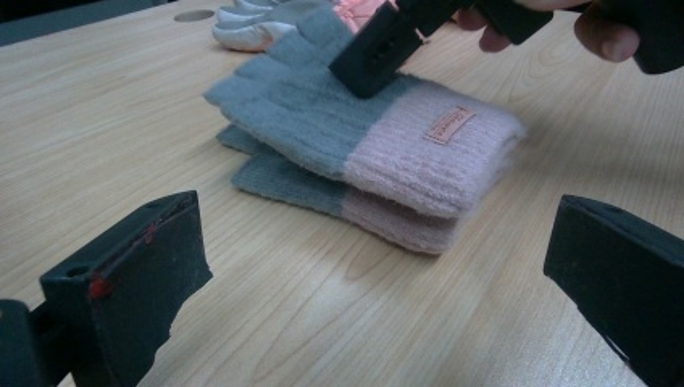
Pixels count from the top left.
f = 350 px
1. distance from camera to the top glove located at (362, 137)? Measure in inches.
Approximately 6.2 inches.
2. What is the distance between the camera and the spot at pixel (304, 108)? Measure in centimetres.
Roughly 17.5 centimetres from the viewpoint.
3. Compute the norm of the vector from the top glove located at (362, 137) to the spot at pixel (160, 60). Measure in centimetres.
Approximately 27.1 centimetres.
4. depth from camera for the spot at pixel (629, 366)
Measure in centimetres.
It's 6.7 centimetres away.
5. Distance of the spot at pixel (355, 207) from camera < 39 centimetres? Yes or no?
Yes.
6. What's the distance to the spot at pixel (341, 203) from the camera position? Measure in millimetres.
166 millimetres, roughly.
